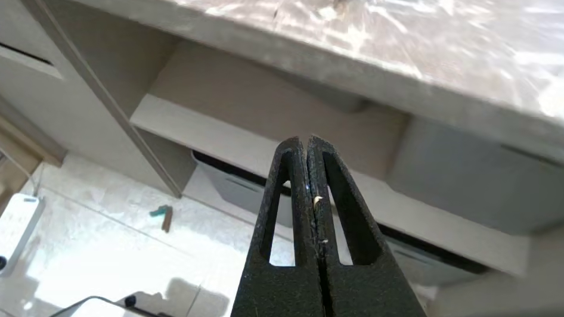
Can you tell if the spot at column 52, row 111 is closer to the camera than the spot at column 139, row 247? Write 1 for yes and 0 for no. 1
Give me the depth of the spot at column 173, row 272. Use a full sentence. The spot at column 173, row 272 has a depth from the camera of 41.2 inches.
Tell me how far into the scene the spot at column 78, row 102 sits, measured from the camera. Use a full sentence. The scene depth at the spot at column 78, row 102 is 27.7 inches.
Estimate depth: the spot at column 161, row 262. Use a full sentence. The distance from the camera to the spot at column 161, row 262 is 41.6 inches.
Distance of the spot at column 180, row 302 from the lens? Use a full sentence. By my estimate, the spot at column 180, row 302 is 39.9 inches from the camera.
